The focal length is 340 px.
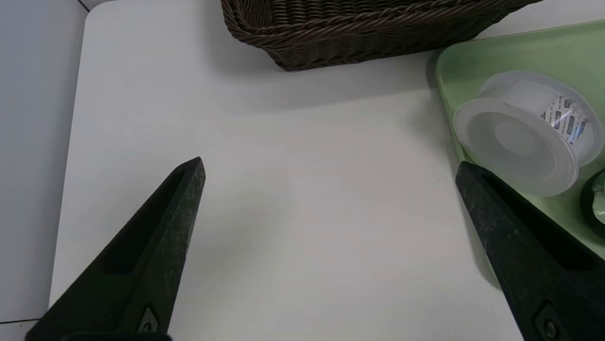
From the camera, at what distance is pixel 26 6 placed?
0.380 metres

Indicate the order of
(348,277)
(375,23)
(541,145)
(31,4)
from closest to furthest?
(541,145)
(375,23)
(348,277)
(31,4)

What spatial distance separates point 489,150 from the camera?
0.313 metres

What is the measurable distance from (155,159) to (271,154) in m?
0.132

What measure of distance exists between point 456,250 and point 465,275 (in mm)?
23

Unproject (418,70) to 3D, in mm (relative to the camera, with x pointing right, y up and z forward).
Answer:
(131, 112, 384)

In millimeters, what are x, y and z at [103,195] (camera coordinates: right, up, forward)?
(-219, -28, 372)

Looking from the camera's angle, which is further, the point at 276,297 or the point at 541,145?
the point at 276,297

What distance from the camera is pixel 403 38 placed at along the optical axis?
13.66 inches

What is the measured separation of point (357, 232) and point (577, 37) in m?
0.328

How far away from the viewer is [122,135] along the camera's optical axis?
1.301 ft

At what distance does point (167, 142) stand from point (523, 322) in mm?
374

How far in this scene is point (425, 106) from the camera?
1.205 feet

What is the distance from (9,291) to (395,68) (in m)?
0.451

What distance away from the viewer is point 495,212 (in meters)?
0.097

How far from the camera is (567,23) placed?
0.385 m

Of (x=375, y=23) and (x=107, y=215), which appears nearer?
(x=375, y=23)

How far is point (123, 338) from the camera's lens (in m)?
0.057

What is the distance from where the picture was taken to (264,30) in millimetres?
299

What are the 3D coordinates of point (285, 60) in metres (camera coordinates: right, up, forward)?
(-0.018, 0.117, 0.368)

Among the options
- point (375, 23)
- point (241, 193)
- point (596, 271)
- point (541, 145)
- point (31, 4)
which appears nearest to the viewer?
point (596, 271)

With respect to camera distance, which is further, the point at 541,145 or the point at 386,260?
the point at 386,260

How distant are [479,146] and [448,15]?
0.119 meters
